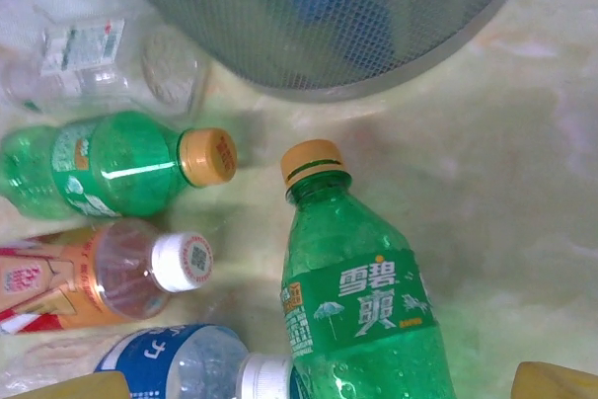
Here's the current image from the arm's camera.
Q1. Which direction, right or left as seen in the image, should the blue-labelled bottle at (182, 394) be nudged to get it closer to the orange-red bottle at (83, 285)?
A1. Left

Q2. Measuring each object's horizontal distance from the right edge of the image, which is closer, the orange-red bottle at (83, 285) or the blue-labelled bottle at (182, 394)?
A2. The blue-labelled bottle

